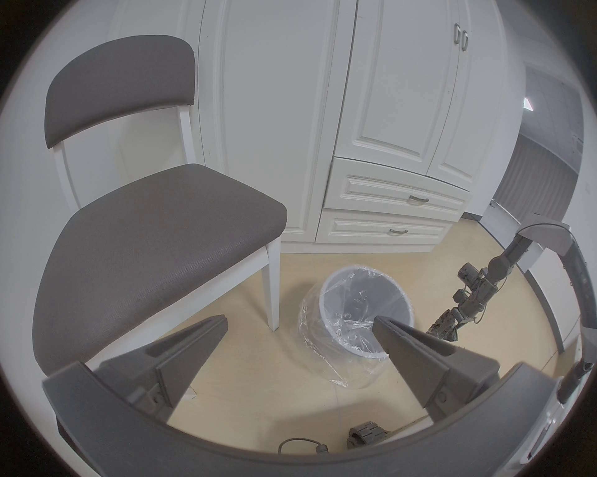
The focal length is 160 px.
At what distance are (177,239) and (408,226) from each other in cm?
84.3

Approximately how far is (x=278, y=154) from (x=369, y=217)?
42.8 cm

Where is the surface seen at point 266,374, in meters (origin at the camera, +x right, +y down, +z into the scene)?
(-0.090, 0.391, 0.374)

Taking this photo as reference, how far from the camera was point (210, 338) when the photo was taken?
0.237ft

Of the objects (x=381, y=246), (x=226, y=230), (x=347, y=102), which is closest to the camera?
(x=226, y=230)

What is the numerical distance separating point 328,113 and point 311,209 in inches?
12.68

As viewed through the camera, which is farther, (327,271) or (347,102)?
(327,271)

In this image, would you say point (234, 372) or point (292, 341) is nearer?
point (234, 372)

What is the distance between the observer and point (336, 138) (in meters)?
0.427

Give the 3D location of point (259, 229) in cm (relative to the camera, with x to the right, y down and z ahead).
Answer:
(-4.3, -1.0, 17.4)

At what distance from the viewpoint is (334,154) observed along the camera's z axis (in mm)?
455

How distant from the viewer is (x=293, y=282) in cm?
63.4

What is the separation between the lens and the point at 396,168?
0.489 metres

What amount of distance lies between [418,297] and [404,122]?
27.87 inches

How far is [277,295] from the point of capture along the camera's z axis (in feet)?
1.116

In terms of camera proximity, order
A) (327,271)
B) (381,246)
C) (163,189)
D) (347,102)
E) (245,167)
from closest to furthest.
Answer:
(163,189) → (347,102) → (245,167) → (327,271) → (381,246)

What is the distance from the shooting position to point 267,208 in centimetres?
20.4

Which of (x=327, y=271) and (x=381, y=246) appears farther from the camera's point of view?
(x=381, y=246)

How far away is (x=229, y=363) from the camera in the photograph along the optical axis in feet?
1.252

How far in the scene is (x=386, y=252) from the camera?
2.642 feet

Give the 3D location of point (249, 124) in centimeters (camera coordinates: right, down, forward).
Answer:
(-13.4, -31.9, 37.9)

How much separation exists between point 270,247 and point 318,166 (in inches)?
14.15

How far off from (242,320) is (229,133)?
0.583 meters
